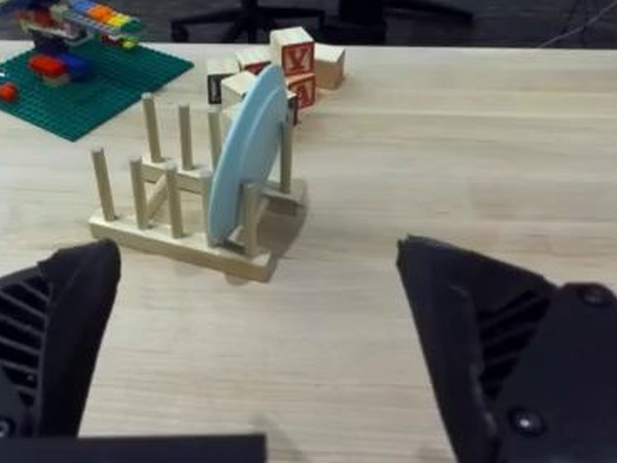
does the camera sit more than 600 centimetres from pixel <151, 0>
Reply YES or NO. -> NO
does the camera sit more than 100 centimetres from pixel <287, 49>
Reply YES or NO. -> NO
does the camera sit more than 16 centimetres from pixel <329, 344>
Reply YES or NO. -> YES
does the camera sit more than 60 centimetres from pixel <19, 264>
Reply YES or NO. -> NO
does the camera sit more than 59 centimetres from pixel <183, 326>
Reply YES or NO. -> NO
does the camera sit more than 40 centimetres from pixel <388, 118>
Reply YES or NO. -> YES
Estimate the distance from the camera to pixel <264, 61>. (Unit: cm) Number only. -> 53.5
How far off is pixel <329, 344> from pixel <388, 118>? (Unit: cm) Number only. -> 25.1
